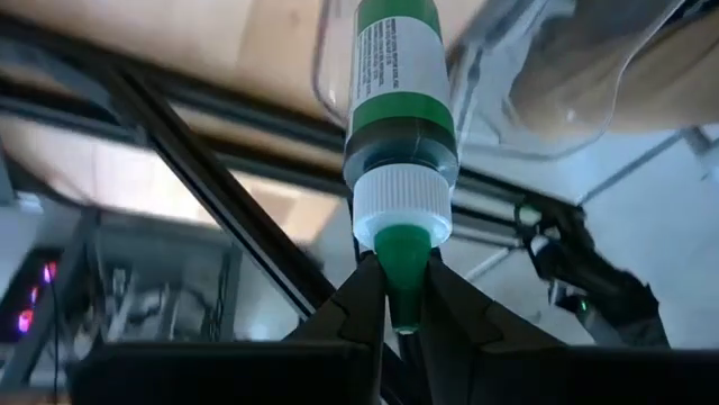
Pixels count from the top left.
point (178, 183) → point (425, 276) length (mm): 324
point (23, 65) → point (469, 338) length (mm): 311
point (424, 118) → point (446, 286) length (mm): 49
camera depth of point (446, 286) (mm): 82
